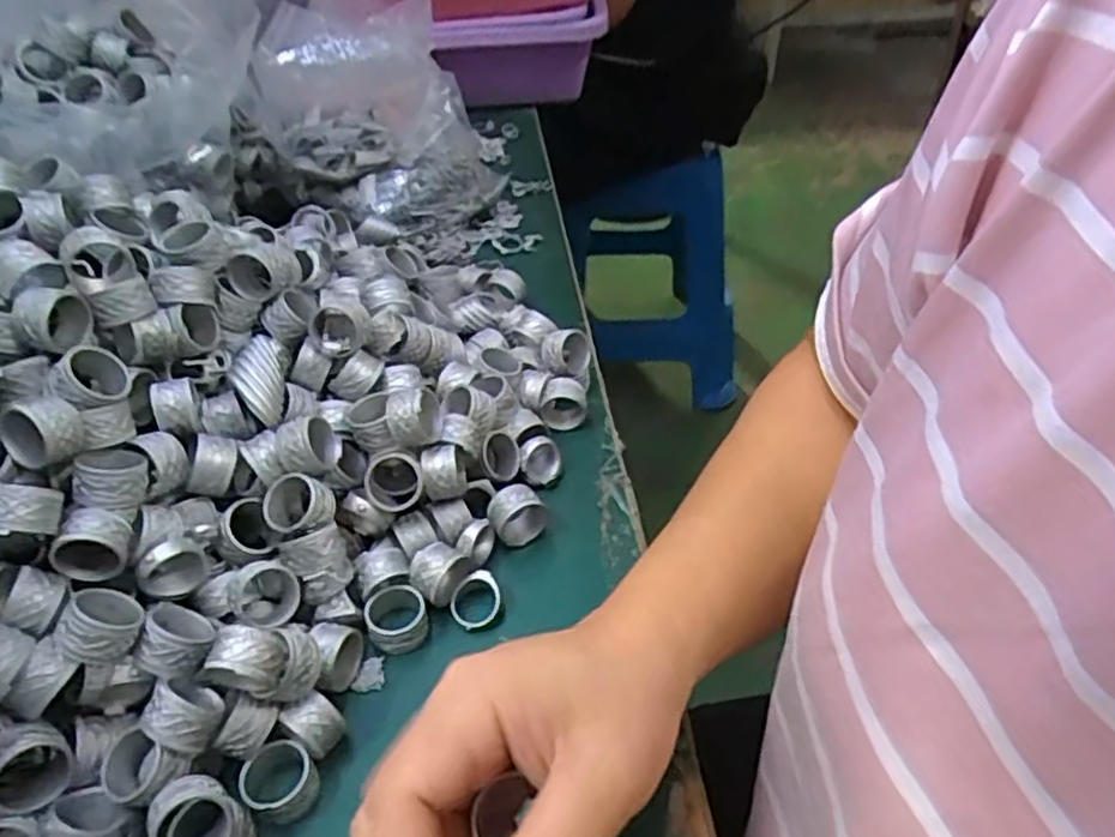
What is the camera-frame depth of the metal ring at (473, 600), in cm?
37.5
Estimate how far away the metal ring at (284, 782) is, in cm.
31.5
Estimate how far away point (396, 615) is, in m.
0.36
